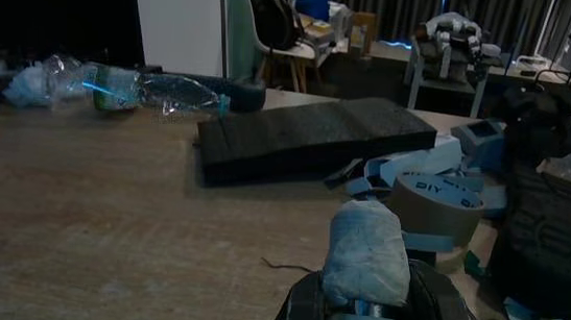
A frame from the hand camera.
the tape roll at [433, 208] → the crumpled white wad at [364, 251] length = 21.8 cm
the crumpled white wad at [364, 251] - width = 1.9 cm
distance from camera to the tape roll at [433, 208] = 30.5 cm
